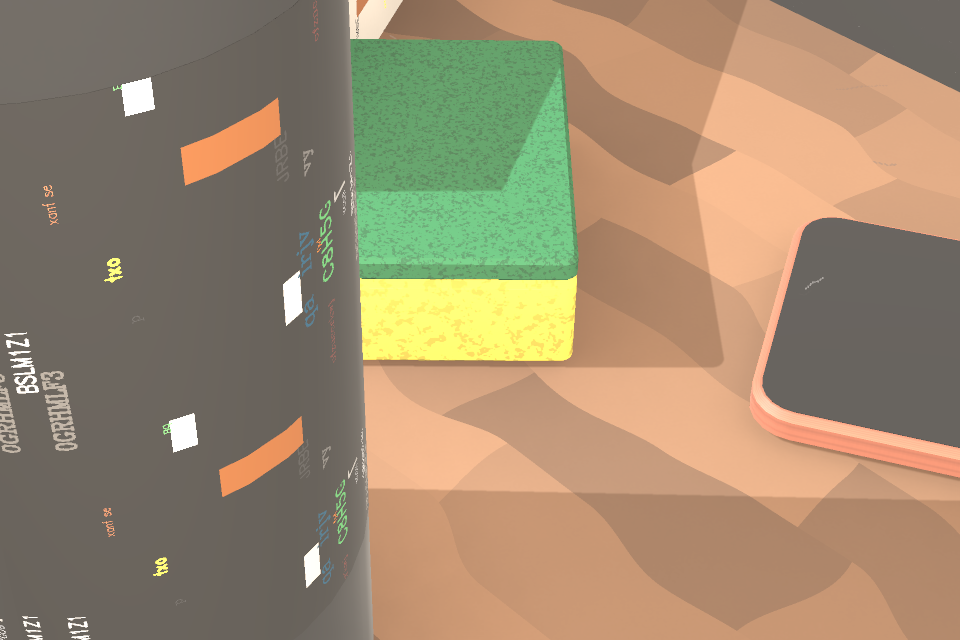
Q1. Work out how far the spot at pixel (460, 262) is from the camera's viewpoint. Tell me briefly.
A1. Maybe 14.9 inches.

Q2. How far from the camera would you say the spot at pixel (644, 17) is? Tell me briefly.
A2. Close to 20.2 inches.

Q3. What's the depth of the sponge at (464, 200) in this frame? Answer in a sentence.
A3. I'd say 15.5 inches.

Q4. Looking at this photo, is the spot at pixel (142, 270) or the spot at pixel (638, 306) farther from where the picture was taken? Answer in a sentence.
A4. The spot at pixel (638, 306) is the farther one.

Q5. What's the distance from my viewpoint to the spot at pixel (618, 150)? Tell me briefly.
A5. Close to 18.2 inches.

